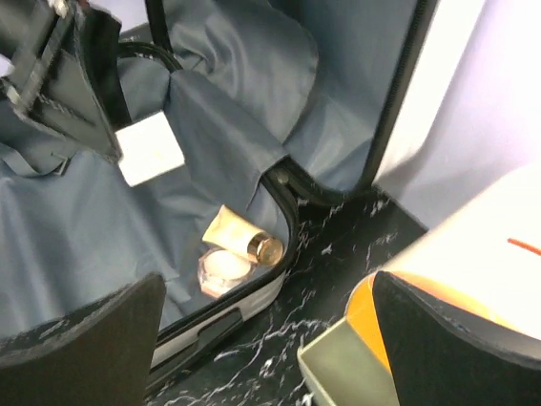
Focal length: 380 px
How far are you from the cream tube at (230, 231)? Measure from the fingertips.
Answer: 288 mm
